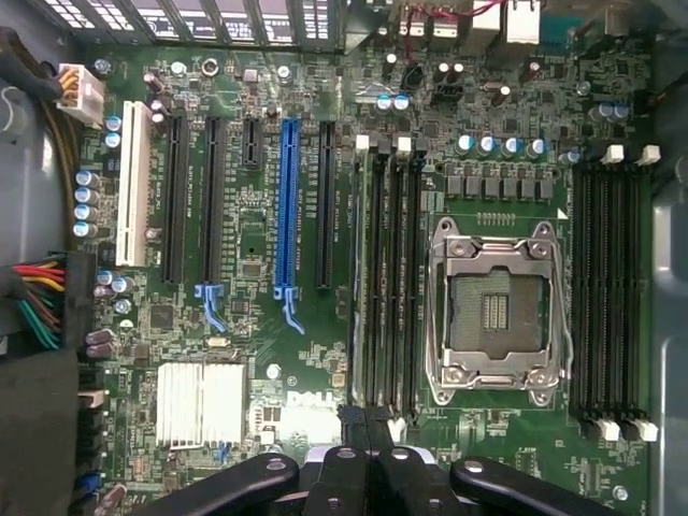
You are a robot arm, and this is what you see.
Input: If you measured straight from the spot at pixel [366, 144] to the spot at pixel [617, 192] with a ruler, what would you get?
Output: The distance is about 0.146 metres.
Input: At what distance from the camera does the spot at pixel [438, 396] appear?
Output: Depth: 0.232 metres.
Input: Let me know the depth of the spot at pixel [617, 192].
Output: It's 0.236 metres away.
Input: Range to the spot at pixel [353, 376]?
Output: It's roughly 0.229 metres from the lens.
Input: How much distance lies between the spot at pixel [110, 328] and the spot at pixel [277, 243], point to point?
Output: The distance is about 0.103 metres.
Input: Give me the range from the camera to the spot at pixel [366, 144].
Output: About 0.216 metres.
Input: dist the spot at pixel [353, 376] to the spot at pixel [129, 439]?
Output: About 0.126 metres.
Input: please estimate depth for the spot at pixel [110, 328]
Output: That's 0.228 metres.
